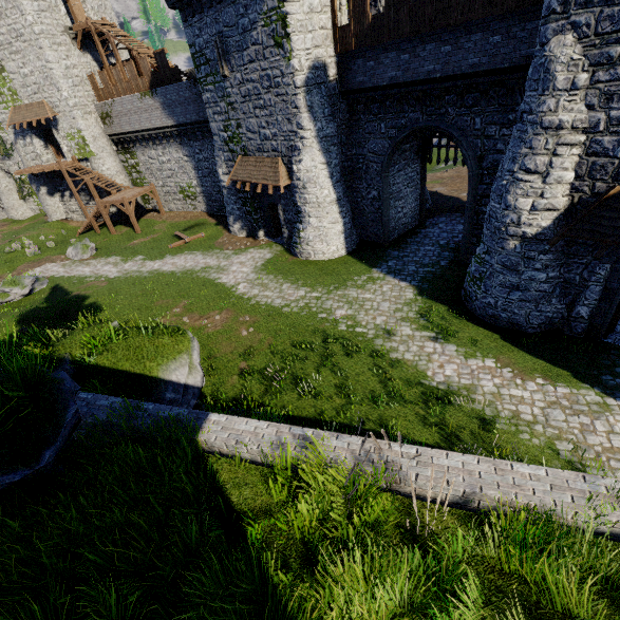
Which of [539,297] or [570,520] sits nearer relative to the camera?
[570,520]

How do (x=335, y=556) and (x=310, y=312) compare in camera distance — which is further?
(x=310, y=312)

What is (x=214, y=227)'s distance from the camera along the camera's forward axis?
29.1 metres

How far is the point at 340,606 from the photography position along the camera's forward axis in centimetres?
313

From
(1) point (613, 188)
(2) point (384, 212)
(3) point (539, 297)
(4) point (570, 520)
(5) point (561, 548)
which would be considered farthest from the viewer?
(2) point (384, 212)

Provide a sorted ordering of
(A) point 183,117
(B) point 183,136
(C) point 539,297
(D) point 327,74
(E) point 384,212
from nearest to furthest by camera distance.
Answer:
1. (C) point 539,297
2. (D) point 327,74
3. (E) point 384,212
4. (A) point 183,117
5. (B) point 183,136

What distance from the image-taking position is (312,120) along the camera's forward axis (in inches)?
696

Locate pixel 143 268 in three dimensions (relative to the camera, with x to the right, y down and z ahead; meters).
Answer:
(-12.16, -2.97, 24.30)

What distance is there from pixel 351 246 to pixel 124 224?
2422cm

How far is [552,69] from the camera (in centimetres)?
995

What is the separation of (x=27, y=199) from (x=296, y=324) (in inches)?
1762

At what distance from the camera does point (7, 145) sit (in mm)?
37413

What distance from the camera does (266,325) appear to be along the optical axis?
53.0 ft

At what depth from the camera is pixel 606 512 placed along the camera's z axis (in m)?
3.74

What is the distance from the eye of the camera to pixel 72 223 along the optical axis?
3608 centimetres

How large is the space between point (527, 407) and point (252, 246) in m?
19.4

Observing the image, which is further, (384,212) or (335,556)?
(384,212)

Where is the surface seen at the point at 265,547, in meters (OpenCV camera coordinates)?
(-0.53, 2.79, 3.87)

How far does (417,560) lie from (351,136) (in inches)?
812

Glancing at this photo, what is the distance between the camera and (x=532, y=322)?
519 inches

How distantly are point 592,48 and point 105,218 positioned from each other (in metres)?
33.6

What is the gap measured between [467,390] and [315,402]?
513 centimetres

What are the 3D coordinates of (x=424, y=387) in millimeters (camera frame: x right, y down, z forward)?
(3935, 2685, 11771)
